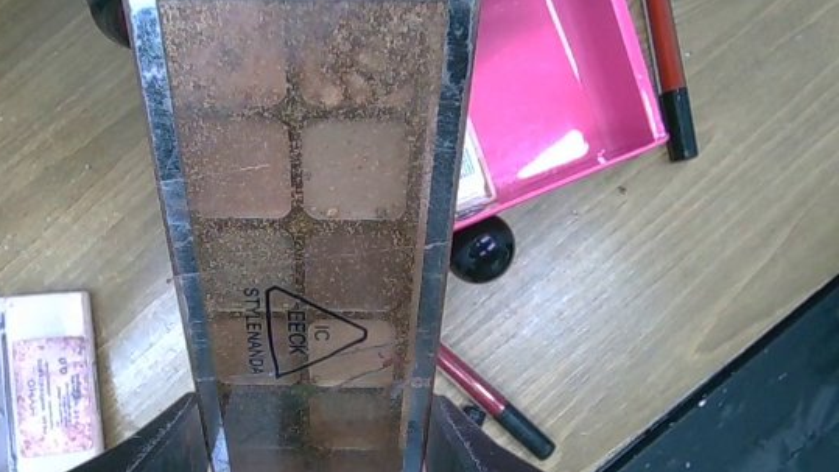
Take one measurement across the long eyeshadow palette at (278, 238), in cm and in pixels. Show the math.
Actual span ≈ 4.9 cm
Endpoints: (168, 238), (448, 239)
Span in pixels = √((448 - 168)² + (239 - 238)²) = 280 px
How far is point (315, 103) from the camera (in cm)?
9.2
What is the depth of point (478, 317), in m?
0.345
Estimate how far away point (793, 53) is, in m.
0.343
